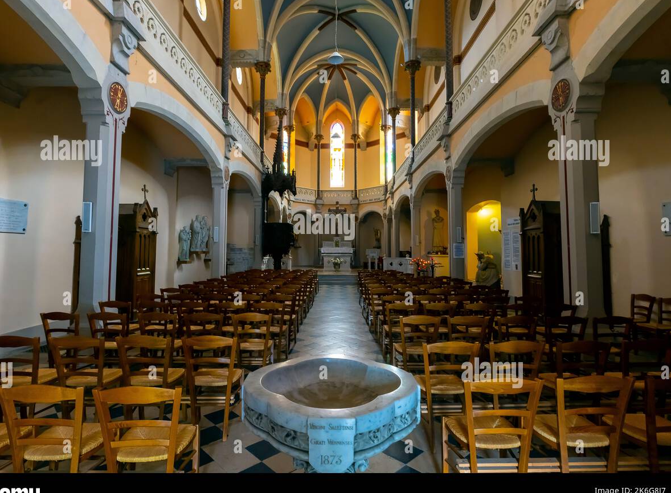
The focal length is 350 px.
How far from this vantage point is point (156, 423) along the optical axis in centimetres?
149

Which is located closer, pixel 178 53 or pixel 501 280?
pixel 178 53

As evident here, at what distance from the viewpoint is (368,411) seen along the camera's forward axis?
5.14 ft

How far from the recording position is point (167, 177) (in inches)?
407

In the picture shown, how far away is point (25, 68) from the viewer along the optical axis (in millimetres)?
4888

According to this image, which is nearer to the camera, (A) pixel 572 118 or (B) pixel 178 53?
(A) pixel 572 118

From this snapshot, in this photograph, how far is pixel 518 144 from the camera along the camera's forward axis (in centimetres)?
922

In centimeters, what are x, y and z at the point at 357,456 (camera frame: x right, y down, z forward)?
(10, 92, 154)

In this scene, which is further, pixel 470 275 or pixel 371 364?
pixel 470 275

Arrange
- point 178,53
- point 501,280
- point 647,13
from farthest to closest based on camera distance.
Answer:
point 501,280 → point 178,53 → point 647,13

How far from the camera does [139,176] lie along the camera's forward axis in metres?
8.71

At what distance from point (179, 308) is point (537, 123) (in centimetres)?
842

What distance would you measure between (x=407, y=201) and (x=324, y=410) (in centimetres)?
1676

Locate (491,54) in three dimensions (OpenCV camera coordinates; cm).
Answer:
(318, -392, 738)

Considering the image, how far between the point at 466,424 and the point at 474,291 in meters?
4.16

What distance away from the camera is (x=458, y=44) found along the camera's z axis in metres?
11.3

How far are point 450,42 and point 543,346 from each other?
1011 centimetres

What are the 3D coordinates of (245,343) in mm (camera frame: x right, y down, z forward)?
(-1003, 1085, 3880)

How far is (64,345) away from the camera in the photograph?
2.45 meters

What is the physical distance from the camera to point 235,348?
2.63 metres

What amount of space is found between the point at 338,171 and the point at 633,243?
20.5 m

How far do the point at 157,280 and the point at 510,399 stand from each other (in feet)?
29.4

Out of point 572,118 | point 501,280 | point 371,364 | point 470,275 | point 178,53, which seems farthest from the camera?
point 470,275
